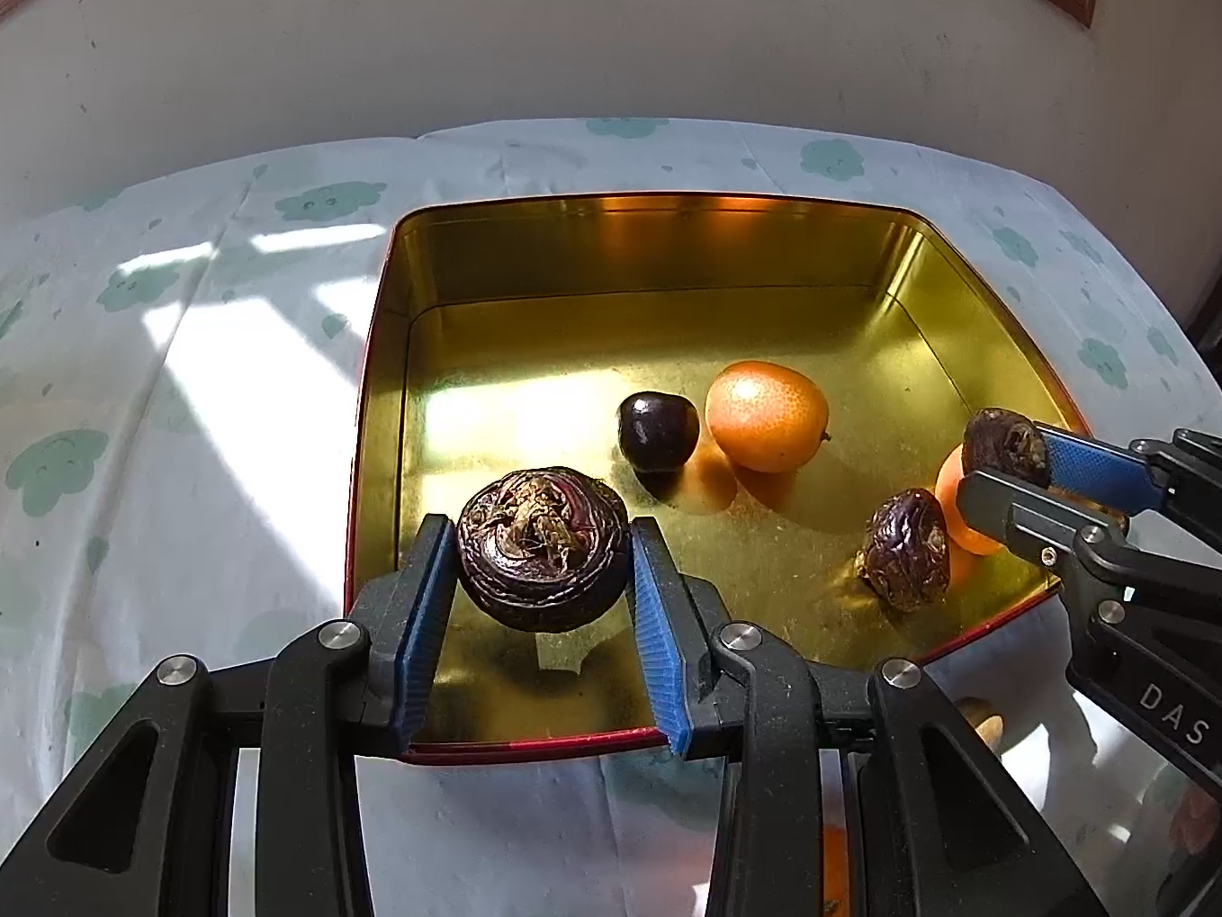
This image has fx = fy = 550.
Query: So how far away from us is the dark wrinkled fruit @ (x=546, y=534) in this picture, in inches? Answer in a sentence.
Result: From the lens, the dark wrinkled fruit @ (x=546, y=534) is about 4.2 in away.
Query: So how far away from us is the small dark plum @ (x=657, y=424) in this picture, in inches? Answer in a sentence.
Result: From the lens, the small dark plum @ (x=657, y=424) is about 6.5 in away.
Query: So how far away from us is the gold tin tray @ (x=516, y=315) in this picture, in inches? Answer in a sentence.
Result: From the lens, the gold tin tray @ (x=516, y=315) is about 8.9 in away.
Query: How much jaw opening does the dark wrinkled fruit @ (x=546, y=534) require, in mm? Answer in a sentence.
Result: The width across the dark wrinkled fruit @ (x=546, y=534) works out to 34 mm.
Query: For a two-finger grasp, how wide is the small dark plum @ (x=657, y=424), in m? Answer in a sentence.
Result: The true width of the small dark plum @ (x=657, y=424) is 0.026 m.
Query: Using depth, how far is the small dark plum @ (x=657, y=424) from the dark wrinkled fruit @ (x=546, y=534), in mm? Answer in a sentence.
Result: The distance separating the small dark plum @ (x=657, y=424) and the dark wrinkled fruit @ (x=546, y=534) is roughly 69 mm.
